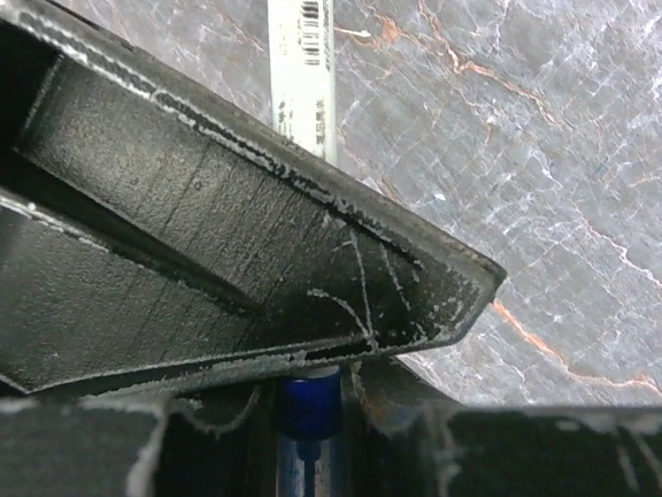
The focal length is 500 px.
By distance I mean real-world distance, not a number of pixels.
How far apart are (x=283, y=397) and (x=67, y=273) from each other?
0.127ft

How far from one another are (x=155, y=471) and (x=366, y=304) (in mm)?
48

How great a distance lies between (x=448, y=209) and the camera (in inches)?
12.76

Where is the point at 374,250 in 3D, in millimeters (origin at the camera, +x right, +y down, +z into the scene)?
(6, 0, 74)

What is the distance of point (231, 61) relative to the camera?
0.35m

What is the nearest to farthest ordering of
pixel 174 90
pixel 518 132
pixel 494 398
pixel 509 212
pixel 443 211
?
pixel 174 90, pixel 518 132, pixel 509 212, pixel 443 211, pixel 494 398

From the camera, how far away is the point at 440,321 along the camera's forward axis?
77mm

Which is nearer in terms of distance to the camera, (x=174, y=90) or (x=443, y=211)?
(x=174, y=90)

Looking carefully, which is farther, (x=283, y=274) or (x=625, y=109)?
(x=625, y=109)

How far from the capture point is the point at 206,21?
1.120ft

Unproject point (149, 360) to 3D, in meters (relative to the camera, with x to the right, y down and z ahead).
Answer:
(-0.030, 0.018, 0.081)

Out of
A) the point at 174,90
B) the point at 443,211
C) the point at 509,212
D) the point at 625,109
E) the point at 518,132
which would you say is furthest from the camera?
the point at 443,211

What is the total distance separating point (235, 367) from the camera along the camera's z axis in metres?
0.08

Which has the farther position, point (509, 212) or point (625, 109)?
point (509, 212)

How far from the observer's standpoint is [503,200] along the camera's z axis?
303 mm

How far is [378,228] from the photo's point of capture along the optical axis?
0.07 meters

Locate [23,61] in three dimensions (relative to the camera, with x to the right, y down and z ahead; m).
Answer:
(-0.040, -0.025, 0.063)

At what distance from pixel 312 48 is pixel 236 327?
53 millimetres

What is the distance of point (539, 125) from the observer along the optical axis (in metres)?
0.27

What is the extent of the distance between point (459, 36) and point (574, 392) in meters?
0.25

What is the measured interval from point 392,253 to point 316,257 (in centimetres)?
1.1

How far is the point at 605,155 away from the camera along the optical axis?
0.870ft
